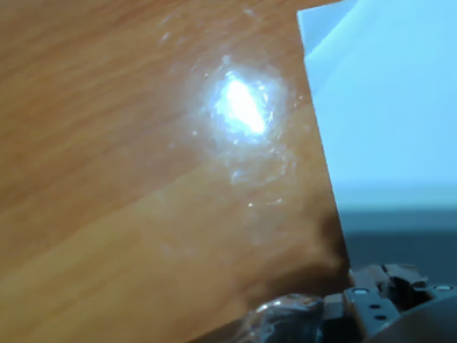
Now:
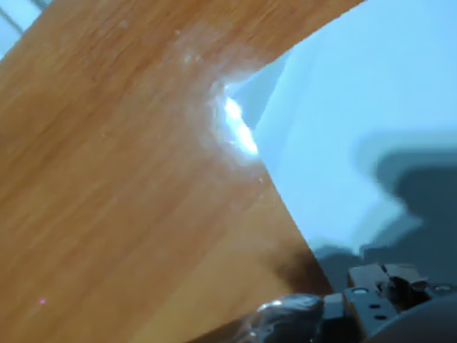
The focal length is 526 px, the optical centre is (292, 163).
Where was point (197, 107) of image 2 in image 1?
[266, 18]
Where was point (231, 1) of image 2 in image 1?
out of view
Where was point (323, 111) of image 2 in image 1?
[371, 56]
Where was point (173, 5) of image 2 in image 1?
out of view
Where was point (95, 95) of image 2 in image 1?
out of view
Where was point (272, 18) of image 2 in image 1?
out of view
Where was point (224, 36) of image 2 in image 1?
out of view
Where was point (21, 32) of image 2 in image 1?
out of view
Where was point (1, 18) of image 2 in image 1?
out of view
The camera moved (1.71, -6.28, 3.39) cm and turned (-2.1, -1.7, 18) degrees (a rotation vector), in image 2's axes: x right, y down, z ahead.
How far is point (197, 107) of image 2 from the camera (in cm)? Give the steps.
In image 1: (266, 18)
Lens distortion: small
Without the rotation = (266, 18) rotated by (2.1, 1.7, -18) degrees = (234, 11)
Shift in y = 11 - 107 = -96 px
Pixels from centre = 11 - 163 = -152 px
Depth = (focal length · move down - pixels from centre · move ahead) / shift = (526 · (-6.28) - (-152) · 3.39) / (-96) = (-3303.28 - (-515.28)) / (-96) = -2788 / (-96) = 29.0 cm
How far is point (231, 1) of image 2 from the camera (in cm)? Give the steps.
In image 1: out of view, so can't triangulate
Depth ≈ 29.0 cm
